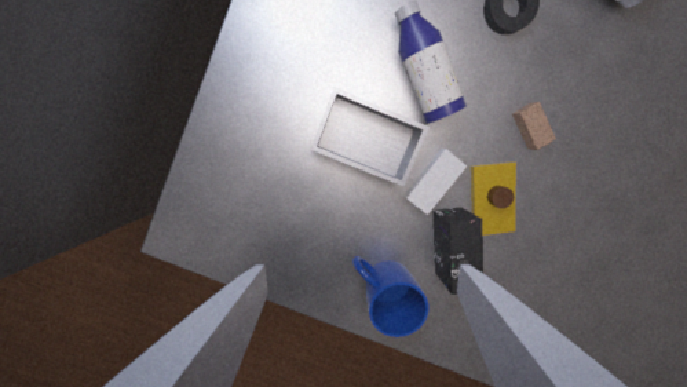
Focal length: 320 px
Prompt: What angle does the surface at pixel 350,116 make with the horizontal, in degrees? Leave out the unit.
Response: 0

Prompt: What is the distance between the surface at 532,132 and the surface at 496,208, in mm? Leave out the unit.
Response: 116

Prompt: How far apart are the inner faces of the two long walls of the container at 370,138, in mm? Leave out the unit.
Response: 70

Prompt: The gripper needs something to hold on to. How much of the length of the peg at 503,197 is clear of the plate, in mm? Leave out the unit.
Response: 17

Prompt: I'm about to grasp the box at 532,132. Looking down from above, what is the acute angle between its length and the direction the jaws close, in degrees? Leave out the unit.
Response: 59

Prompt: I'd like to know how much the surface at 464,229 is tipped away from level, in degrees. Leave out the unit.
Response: 1

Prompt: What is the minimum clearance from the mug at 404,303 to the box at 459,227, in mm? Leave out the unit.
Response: 36

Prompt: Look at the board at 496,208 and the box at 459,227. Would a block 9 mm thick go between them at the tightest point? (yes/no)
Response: Yes

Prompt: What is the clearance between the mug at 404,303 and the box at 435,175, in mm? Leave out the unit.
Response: 86

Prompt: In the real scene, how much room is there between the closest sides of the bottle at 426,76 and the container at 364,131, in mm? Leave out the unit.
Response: 6

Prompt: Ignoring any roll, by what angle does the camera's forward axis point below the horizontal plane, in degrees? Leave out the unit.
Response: 80

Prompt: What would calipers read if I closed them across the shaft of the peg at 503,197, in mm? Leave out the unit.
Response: 31

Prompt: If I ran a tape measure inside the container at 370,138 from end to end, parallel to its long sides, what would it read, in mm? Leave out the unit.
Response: 118

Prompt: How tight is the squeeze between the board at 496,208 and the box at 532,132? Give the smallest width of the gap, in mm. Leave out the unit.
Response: 28

